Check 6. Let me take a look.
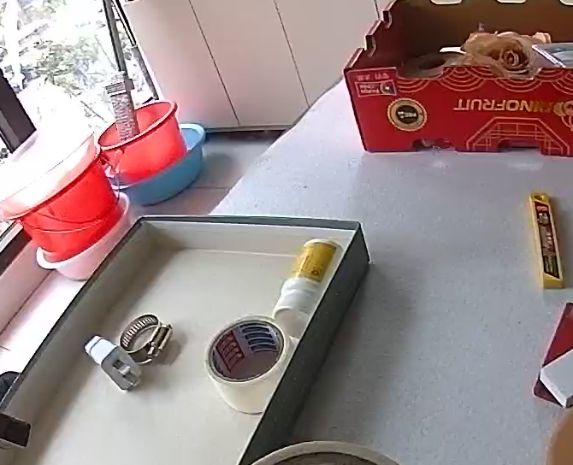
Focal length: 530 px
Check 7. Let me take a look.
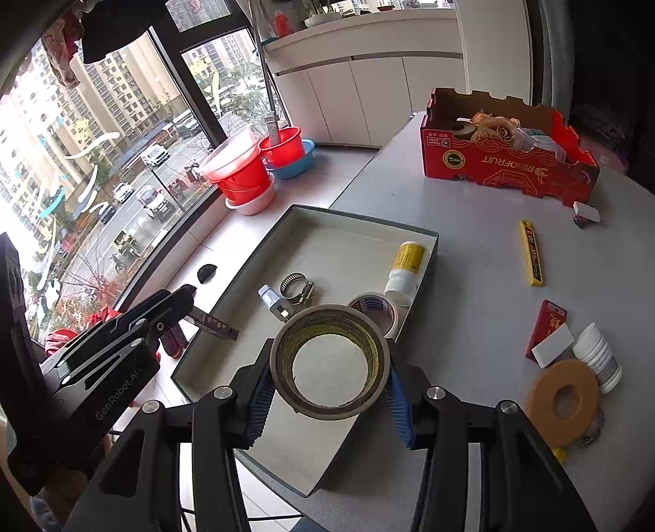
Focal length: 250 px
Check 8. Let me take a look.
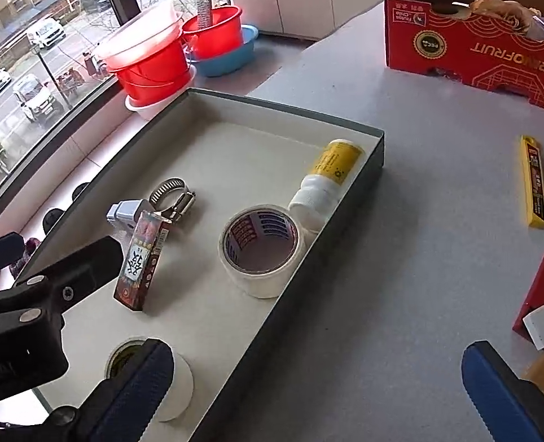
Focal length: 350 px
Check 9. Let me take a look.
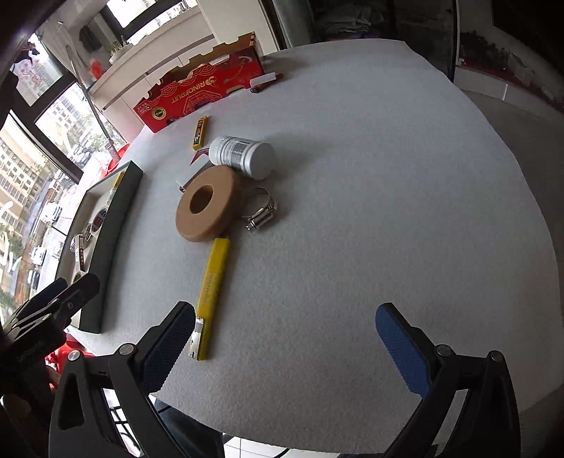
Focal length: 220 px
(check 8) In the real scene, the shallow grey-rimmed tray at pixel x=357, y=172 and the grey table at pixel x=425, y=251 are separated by 0.069 m, point to point.
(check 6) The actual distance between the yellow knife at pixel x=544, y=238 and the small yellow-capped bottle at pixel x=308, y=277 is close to 0.167 m.
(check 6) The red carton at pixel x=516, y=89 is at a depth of 0.400 m.
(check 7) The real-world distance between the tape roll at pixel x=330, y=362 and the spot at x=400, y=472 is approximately 0.129 m.
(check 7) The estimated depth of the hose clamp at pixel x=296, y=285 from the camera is 0.294 m.
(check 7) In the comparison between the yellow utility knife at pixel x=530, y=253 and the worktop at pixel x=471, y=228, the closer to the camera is the yellow utility knife.
